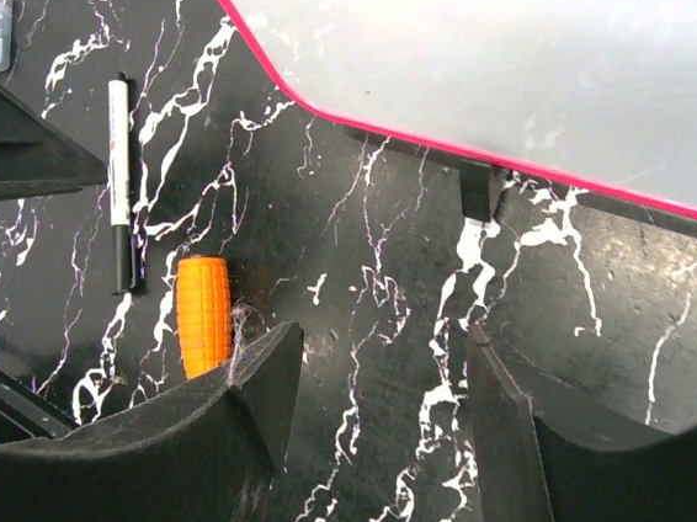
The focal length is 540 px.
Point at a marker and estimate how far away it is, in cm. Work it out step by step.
Location: (118, 86)
Edge pixels: (116, 79), (125, 292)
Span in pixels = sqrt((125 - 116)^2 + (292 - 79)^2) = 213 px
Real span: about 13.4 cm
Distance = focal length * real span / span in pixels = 540 * 13.4 / 213 = 34.0 cm
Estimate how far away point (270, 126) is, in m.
0.29
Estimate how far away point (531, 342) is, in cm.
22.7
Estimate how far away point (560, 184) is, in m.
0.23
